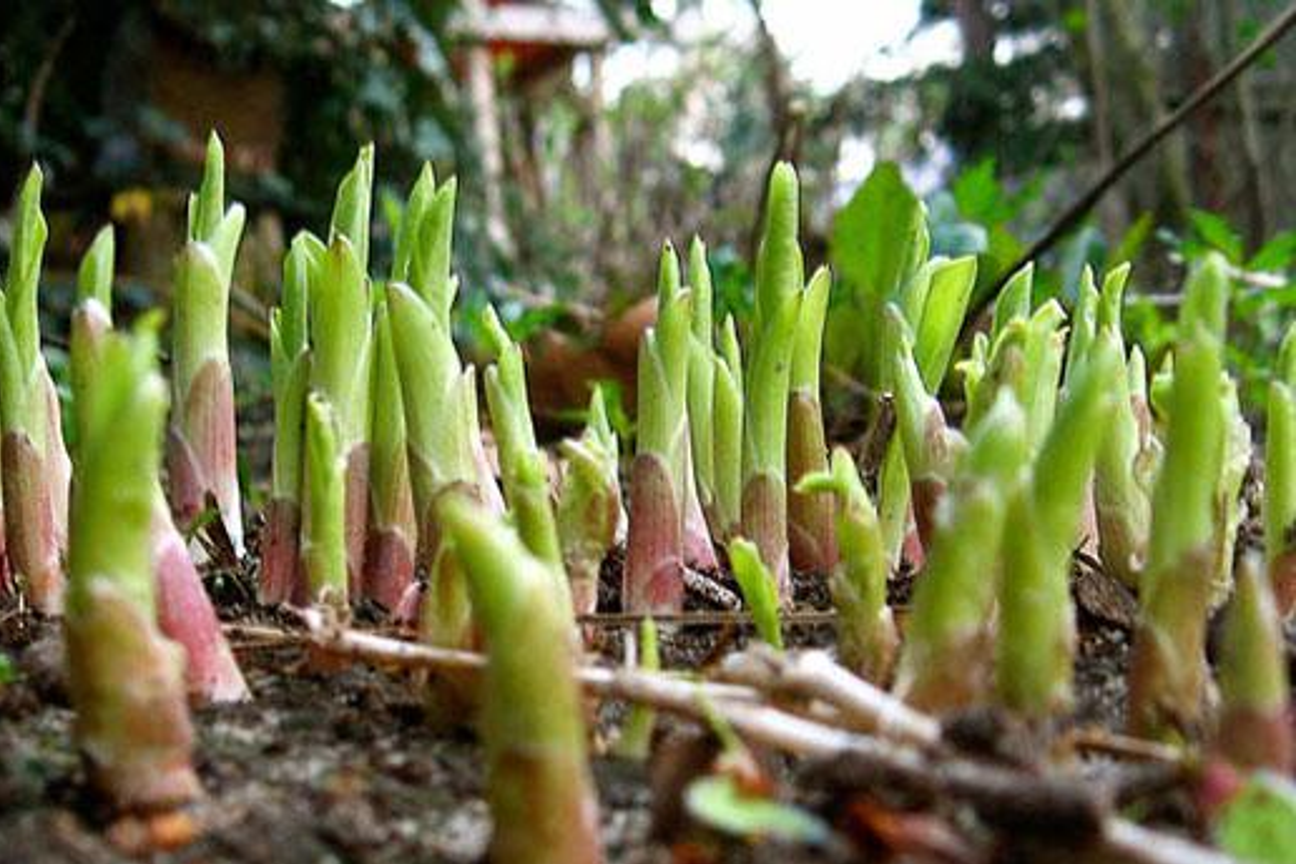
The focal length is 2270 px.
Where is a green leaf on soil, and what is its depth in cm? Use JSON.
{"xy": [749, 812], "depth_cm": 43.1}
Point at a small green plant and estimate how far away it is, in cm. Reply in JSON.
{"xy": [1184, 528], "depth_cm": 49.0}
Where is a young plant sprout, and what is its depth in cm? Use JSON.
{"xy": [121, 594], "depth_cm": 46.6}
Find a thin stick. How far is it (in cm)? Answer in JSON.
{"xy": [830, 689], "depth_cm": 47.3}
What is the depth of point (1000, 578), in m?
0.48
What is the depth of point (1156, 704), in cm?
50.5
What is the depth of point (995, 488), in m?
0.47
